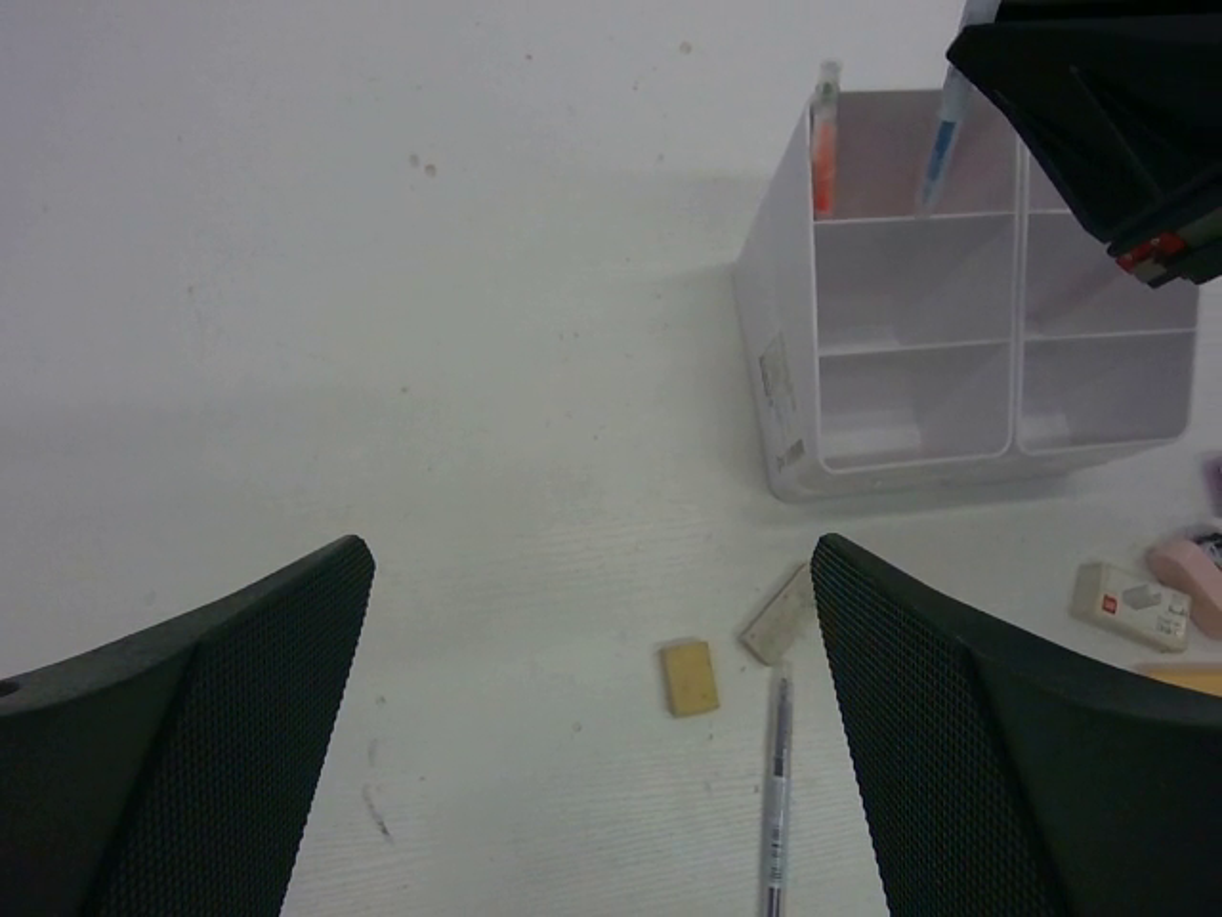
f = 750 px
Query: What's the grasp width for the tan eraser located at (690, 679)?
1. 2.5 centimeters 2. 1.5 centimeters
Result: 1
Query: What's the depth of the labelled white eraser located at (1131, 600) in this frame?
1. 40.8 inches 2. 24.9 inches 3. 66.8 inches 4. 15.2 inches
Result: 4
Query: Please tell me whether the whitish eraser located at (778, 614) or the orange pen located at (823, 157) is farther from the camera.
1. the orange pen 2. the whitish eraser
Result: 2
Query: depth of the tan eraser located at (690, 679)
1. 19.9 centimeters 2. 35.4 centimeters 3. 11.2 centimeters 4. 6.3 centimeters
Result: 2
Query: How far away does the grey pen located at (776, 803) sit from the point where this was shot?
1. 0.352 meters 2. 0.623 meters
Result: 1
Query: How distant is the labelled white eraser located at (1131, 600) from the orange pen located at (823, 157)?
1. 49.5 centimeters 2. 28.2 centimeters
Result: 2
